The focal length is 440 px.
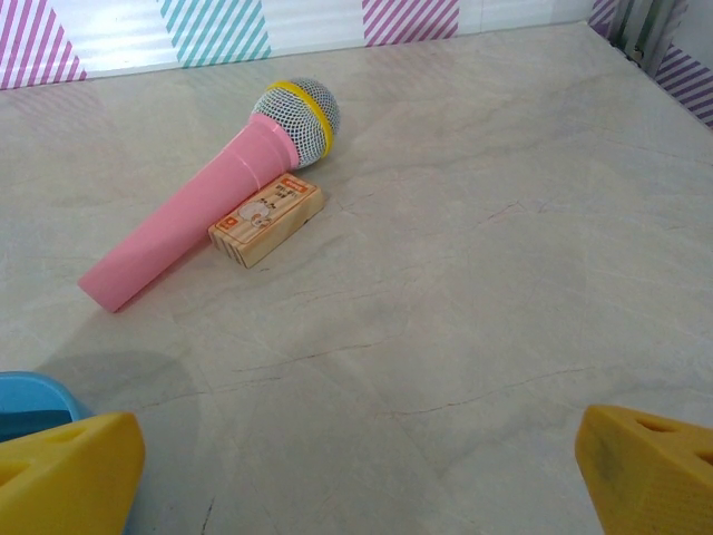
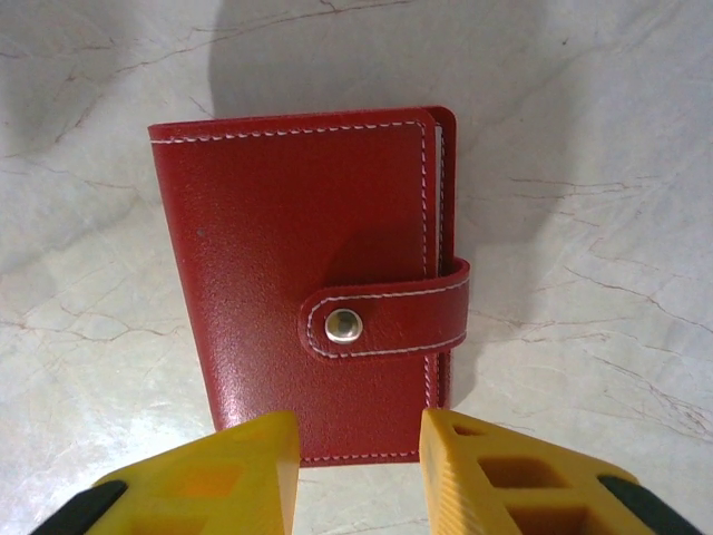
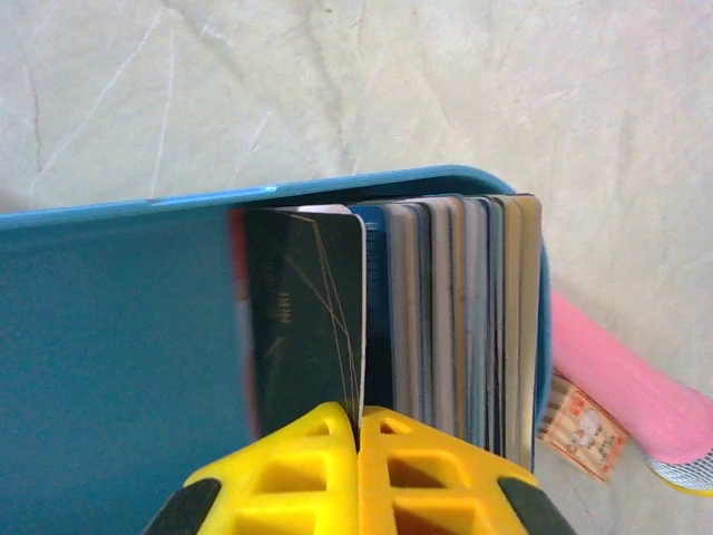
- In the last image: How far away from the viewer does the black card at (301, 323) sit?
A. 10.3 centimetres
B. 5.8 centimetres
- A
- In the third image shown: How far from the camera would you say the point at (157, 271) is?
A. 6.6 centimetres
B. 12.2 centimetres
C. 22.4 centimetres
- B
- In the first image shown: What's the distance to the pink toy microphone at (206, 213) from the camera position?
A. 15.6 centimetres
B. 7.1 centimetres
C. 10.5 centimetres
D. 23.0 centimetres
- D
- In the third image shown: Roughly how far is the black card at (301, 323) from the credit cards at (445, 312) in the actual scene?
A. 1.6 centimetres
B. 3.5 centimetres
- B
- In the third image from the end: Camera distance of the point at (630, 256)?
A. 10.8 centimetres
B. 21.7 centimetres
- B
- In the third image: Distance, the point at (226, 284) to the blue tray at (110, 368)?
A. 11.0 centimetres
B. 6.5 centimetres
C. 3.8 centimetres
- C
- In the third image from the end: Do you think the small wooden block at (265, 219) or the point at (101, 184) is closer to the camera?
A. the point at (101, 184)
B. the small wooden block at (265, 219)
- B
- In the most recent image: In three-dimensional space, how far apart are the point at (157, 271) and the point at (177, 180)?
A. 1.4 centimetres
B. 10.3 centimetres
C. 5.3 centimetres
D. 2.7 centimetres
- D
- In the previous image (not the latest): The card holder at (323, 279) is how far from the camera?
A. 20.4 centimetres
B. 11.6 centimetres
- B
